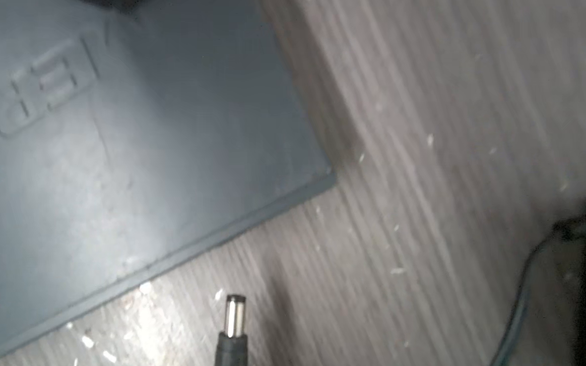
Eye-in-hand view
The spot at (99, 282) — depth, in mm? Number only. 85
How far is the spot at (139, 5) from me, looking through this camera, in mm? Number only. 86
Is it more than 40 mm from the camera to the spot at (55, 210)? yes
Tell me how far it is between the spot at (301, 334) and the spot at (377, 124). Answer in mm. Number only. 64
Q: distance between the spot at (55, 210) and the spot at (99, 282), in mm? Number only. 23
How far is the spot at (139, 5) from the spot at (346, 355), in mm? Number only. 110
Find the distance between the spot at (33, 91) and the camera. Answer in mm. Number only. 86
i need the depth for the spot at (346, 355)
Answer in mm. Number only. 103
